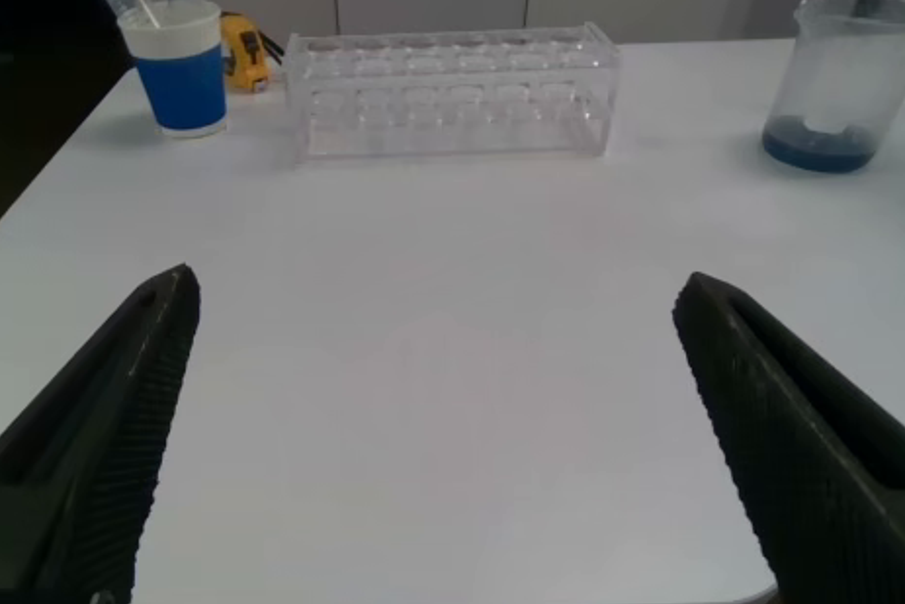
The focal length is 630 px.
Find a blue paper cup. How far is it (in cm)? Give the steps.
Position in the image: (174, 49)
Edge pixels: (143, 84), (220, 55)
Span in the image = sqrt((220 - 143)^2 + (84 - 55)^2) = 82 px
Physical span: about 6.4 cm
Distance from the camera = focal length * physical span / span in the image = 630 * 6.4 / 82 = 49.2 cm
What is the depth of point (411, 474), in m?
0.266
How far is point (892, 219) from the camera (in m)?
0.397
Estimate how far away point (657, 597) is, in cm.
22.2
